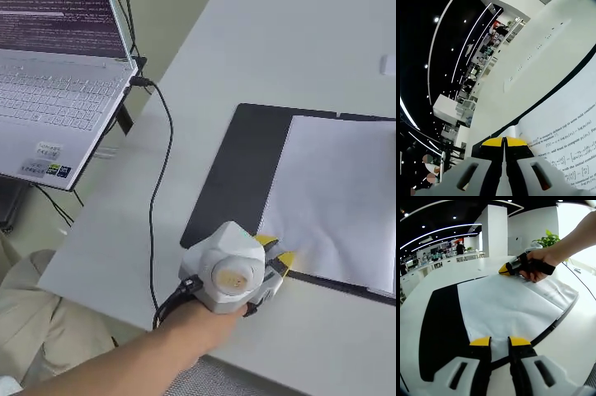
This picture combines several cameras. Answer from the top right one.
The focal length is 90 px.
Operator: Find the distance between the point at <531, 86> and the camera. Tell me briefly.
Robot: 14.9 centimeters from the camera.
Operator: Estimate the true distance between the point at <481, 47> and the point at <561, 92>. Tell me briefly.
Robot: It's about 602.6 centimeters.
Operator: How far away does the point at <561, 92> sit from the point where this was shot? Tell me briefly.
Robot: Roughly 7.6 centimeters from the viewpoint.
Operator: How much more distant from the viewpoint is the point at <549, 75> than the point at <572, 100>? Tell me briefly.
Robot: Around 5.6 centimeters, I think.
